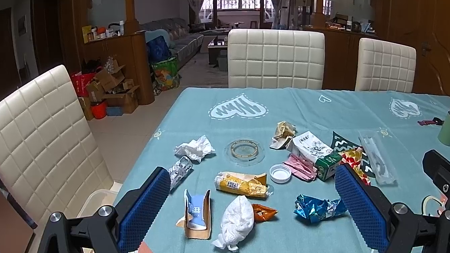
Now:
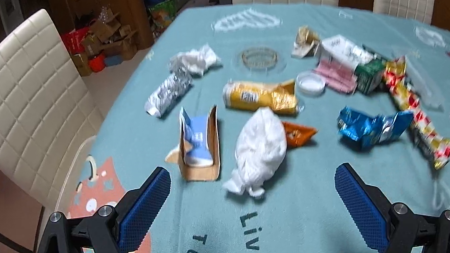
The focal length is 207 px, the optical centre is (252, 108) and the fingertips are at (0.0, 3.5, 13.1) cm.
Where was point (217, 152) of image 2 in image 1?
[209, 222]
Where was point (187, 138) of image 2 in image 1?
[189, 211]
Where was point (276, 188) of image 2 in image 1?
[246, 246]
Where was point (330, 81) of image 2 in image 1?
[295, 171]
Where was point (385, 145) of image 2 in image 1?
[331, 220]
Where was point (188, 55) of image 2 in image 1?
[190, 146]
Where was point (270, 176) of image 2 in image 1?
[242, 239]
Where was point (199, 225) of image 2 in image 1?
out of view
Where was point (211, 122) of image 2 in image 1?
[206, 201]
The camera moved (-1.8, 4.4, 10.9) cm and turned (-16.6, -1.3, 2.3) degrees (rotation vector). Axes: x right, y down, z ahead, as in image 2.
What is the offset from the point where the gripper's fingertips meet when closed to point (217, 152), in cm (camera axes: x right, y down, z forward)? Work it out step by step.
Match in image 1: (209, 222)
Lens distortion: too large to triangulate
Depth by eye ≈ 20.2 cm
Right of the camera ≈ -3.5 cm
Down from the camera ≈ 4.5 cm
Offset = (right, down, depth) - fingertips = (-3.5, 4.5, 20.2) - (0.0, 3.5, 13.1) = (-3.5, 1.0, 7.1) cm
Would the fingertips close on that exact spot? no
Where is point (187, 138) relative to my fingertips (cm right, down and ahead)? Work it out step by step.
Match in image 1: (189, 211)
Lens distortion: too large to triangulate
Depth by eye ≈ 20.0 cm
Right of the camera ≈ -6.6 cm
Down from the camera ≈ 3.0 cm
Offset = (right, down, depth) - fingertips = (-6.6, 3.0, 20.0) - (0.0, 3.5, 13.1) = (-6.6, -0.5, 6.9) cm
Would the fingertips close on that exact spot? no
